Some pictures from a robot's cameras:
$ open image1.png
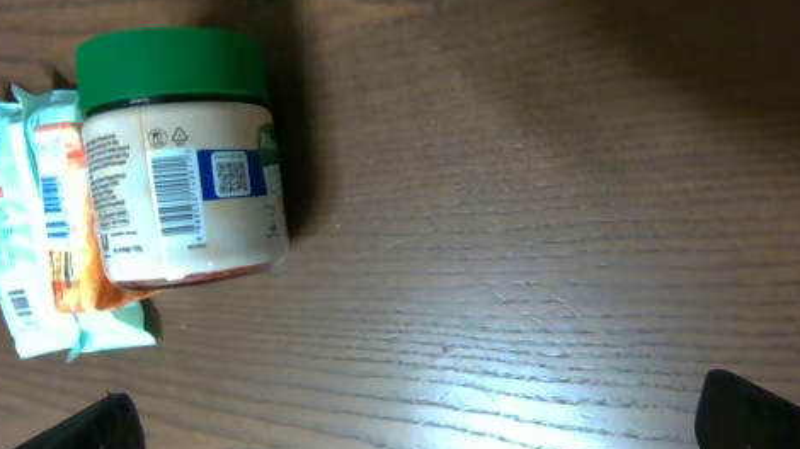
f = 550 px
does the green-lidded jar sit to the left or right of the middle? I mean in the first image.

left

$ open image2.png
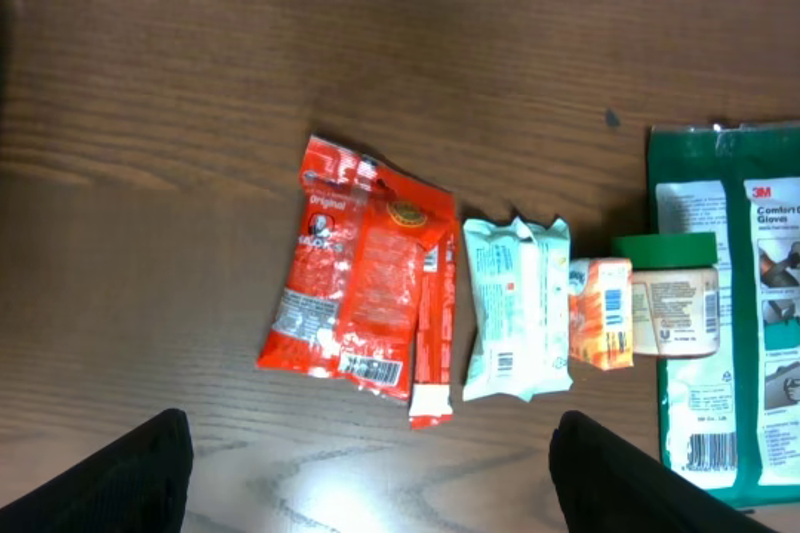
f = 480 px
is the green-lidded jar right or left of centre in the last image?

right

